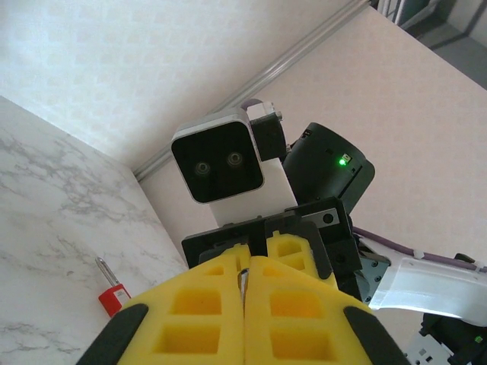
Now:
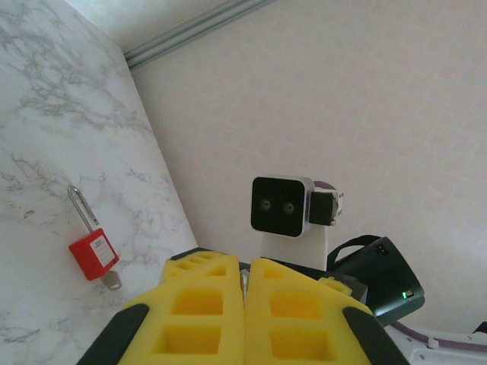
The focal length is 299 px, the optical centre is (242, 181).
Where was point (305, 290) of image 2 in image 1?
on the gripper
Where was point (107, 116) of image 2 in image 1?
[123, 214]
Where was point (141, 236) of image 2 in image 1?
hidden
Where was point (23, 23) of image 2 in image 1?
[61, 161]
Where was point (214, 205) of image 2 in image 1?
hidden
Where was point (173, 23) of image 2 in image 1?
[166, 142]
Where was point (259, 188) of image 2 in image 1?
moved
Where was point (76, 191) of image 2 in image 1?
[101, 261]
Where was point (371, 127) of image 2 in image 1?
hidden
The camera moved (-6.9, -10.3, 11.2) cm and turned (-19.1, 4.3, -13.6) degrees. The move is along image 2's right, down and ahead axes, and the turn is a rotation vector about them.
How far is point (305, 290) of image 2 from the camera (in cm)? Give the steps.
Same point in image 1: it moves with the camera, so can't triangulate
Estimated depth ≈ 7.1 cm
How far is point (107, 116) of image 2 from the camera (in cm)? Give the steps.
Same point in image 1: (123, 214)
Lens distortion: small
With the camera's turn undone = (123, 214) rotated by (19.1, -4.3, 13.6) degrees = (99, 79)
Parallax in y = 79 - 116 = -37 px
Pixels from centre = 79 - 181 = -102 px
Depth = (focal length × move down - pixels from centre × move ahead) / parallax = (299 × (-10.3) - (-102) × 11.2) / (-37) = (-3079.7 - (-1142.4)) / (-37) = -1937.3 / (-37) = 52.4 cm
